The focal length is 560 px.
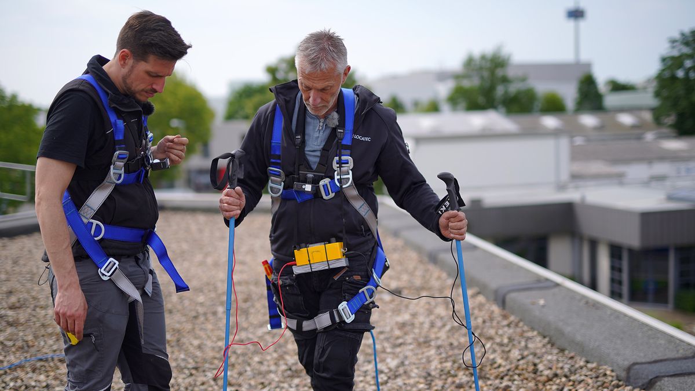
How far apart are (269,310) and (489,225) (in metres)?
20.3

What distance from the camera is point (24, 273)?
6.39m

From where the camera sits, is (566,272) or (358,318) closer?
(358,318)

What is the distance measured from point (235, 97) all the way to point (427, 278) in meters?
73.4

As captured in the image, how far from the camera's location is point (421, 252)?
8203 mm

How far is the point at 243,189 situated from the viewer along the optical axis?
9.56 feet

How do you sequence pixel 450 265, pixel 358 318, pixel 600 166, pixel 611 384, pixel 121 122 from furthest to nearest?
pixel 600 166
pixel 450 265
pixel 611 384
pixel 358 318
pixel 121 122

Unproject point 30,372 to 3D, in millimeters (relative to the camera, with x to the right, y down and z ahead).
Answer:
(-2170, 1215, 3830)

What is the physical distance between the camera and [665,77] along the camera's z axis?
1012 centimetres

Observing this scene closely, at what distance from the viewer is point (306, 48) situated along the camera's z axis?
2650 mm

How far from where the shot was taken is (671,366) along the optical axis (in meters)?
3.47

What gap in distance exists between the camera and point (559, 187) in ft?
103

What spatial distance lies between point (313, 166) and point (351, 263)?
0.54 metres

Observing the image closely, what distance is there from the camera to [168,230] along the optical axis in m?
11.0

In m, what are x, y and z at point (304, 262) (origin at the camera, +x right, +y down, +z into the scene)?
(-0.21, 0.33, 2.78)

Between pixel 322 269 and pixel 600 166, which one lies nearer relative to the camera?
pixel 322 269

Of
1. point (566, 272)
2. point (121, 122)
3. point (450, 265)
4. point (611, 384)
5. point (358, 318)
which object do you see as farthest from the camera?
point (566, 272)

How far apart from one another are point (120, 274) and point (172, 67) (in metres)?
0.93

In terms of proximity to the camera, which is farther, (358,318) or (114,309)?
(358,318)

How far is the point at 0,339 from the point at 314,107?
11.1ft

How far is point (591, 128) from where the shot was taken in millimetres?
59844

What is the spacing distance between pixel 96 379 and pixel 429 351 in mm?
2960

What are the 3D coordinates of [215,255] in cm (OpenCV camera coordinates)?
(-209, 95, 885)
